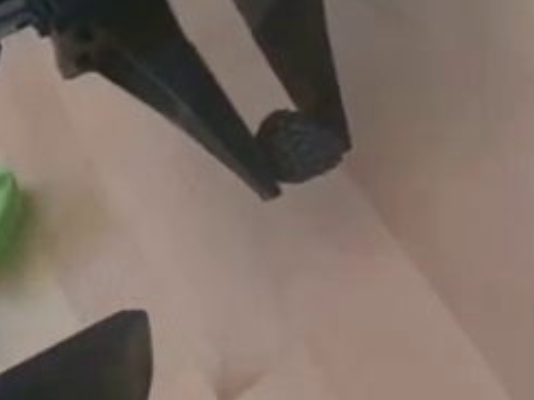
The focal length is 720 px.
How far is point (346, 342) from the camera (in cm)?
25.5
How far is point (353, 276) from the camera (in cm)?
25.9
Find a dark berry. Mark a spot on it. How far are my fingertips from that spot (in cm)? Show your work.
Where the fingertips would meet: at (410, 355), depth ≈ 10.9 cm
Dark berry: at (298, 145), depth ≈ 22.1 cm
Ahead = object depth - fingertip depth = 22.1 - 10.9 = 11.2 cm
Right of the fingertips ≈ -2.4 cm
Down from the fingertips ≈ -4.6 cm
Total distance = sqrt(ahead^2 + right^2 + down^2) = sqrt(11.2^2 + (-2.4)^2 + (-4.6)^2) = 12.3 cm
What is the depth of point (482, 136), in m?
0.245
